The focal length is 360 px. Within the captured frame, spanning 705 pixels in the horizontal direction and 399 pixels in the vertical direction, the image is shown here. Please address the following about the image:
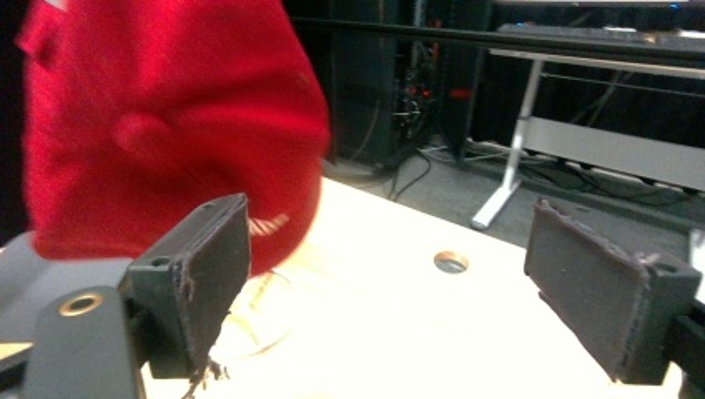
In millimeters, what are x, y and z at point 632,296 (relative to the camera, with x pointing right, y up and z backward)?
(50, -17, -64)

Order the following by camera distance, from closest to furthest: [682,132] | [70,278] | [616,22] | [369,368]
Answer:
[369,368]
[70,278]
[616,22]
[682,132]

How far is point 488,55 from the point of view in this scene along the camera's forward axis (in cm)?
200.6

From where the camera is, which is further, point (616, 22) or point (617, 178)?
point (617, 178)

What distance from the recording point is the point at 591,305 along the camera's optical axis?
0.074 meters

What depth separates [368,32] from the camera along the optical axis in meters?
1.225

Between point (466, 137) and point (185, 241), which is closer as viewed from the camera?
point (185, 241)

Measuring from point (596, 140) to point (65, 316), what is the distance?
70.46 inches

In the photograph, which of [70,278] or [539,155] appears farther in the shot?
[539,155]

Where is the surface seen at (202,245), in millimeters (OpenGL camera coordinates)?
(-29, -9, -70)

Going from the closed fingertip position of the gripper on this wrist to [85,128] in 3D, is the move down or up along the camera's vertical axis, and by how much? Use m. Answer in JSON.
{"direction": "up", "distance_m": 0.037}

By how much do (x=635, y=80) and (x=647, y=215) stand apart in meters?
0.601

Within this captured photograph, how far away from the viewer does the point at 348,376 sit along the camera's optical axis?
1.175 feet

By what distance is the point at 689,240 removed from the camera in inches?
58.20

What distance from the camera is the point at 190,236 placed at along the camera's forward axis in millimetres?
73

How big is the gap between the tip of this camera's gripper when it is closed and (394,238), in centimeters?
43.6

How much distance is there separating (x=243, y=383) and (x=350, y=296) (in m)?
0.152

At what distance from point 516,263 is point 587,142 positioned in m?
1.306

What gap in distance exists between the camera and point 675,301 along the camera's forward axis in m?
0.061

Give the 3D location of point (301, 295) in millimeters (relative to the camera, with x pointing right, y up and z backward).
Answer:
(-62, -119, -447)

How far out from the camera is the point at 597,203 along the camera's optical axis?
1.712 metres

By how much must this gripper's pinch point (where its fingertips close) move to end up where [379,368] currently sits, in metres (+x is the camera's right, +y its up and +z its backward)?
(0.020, -0.166, -0.254)

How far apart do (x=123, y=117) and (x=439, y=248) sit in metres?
0.446

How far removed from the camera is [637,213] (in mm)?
1639

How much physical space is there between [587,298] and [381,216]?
513 millimetres

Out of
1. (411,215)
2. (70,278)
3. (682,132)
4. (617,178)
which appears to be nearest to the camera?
(70,278)

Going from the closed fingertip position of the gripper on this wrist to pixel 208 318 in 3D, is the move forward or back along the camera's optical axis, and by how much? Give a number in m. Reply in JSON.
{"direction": "back", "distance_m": 0.037}
